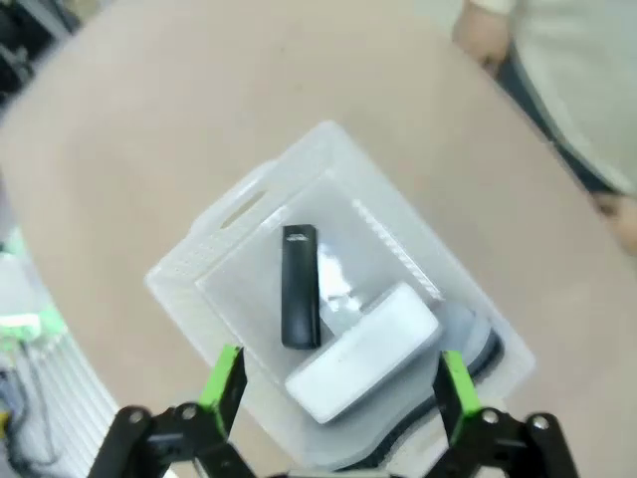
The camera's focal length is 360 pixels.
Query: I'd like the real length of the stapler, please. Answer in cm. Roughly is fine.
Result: 11
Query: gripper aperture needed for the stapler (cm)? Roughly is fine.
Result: 3
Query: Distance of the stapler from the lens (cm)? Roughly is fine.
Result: 31
